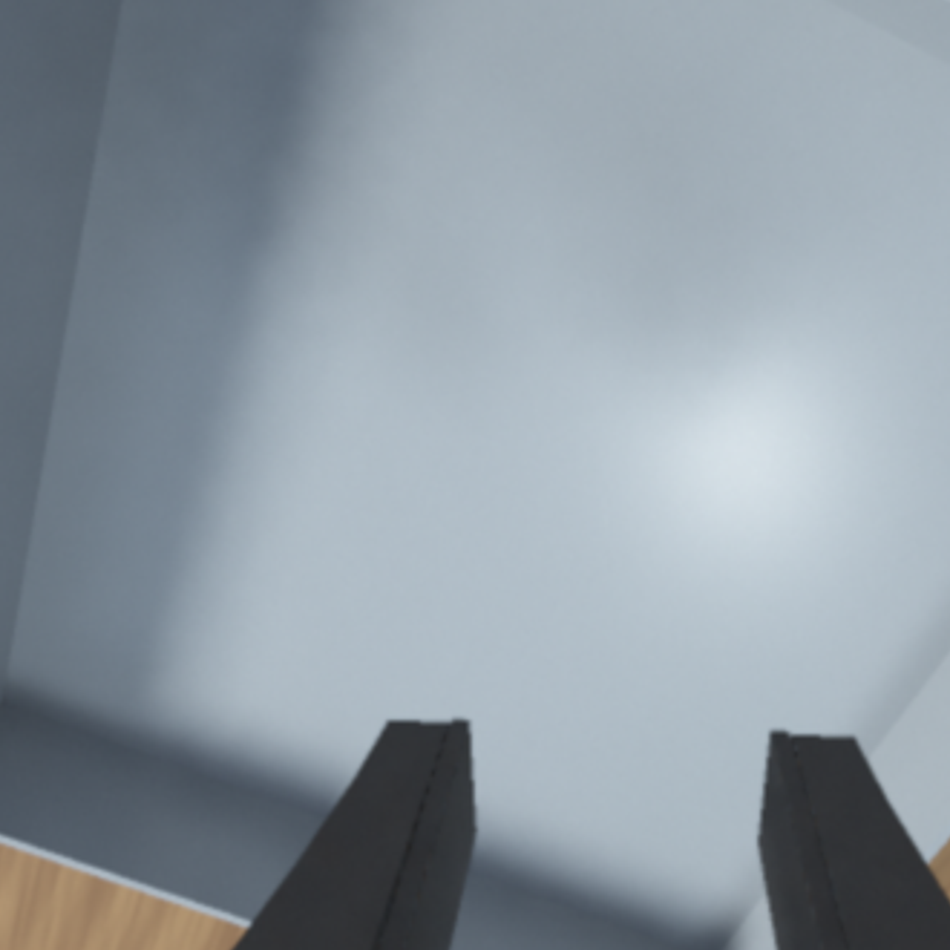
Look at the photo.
Distance from the jaw tips to the tray at x=545, y=367 along the approach axis?
77 millimeters

how much do we translate the arm in the plane at right angles to the fingers to target the tray at x=545, y=367
left 15 millimeters, up 28 millimeters

How far ahead, along the approach direction, is point x=562, y=516 from the gripper fingers?
78 millimeters

I need to center on point x=562, y=516. Shift left or right?
left

